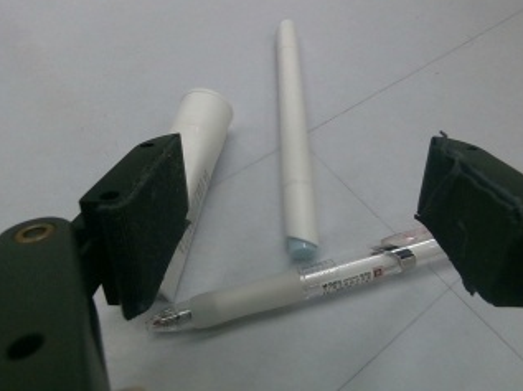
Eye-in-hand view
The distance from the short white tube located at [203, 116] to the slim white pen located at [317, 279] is 0.08m.
